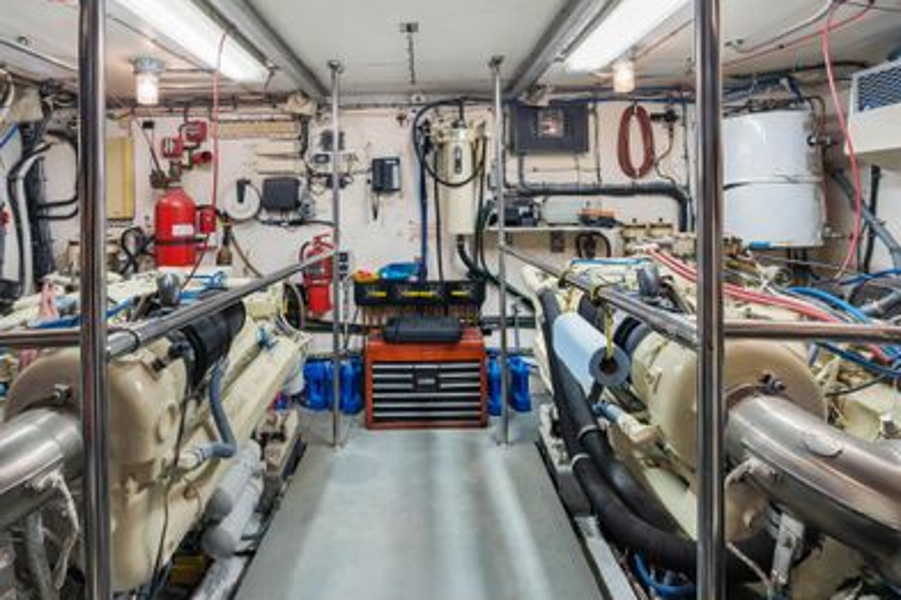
What's the actual width across the red fire extinguisher at (318, 274) (m)?

around 0.14 meters

Check the length of the red fire extinguisher at (318, 274). Use m.

around 0.41 meters

How far is the white water heater tank at (773, 180) located from the chrome support pole at (499, 240) (m)?

around 1.33 meters

